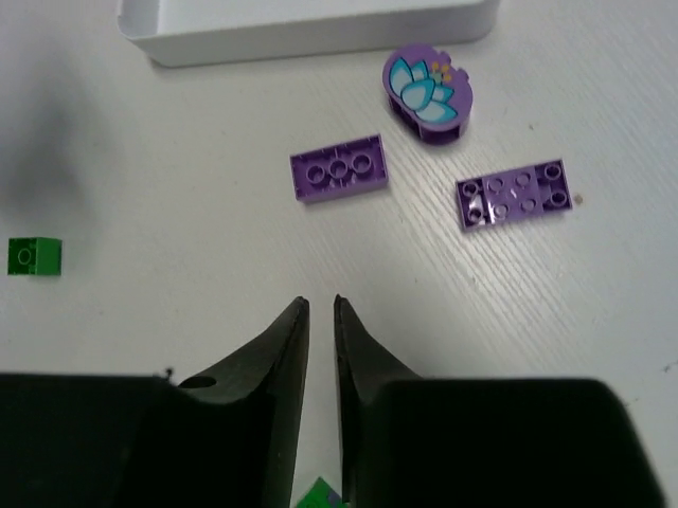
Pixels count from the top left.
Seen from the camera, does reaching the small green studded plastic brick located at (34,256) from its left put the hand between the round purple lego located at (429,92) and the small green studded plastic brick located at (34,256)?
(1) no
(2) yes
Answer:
1
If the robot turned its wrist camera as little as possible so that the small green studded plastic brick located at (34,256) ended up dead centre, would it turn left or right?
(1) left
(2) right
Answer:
1
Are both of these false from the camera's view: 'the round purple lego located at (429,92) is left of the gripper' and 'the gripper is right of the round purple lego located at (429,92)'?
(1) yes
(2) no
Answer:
1
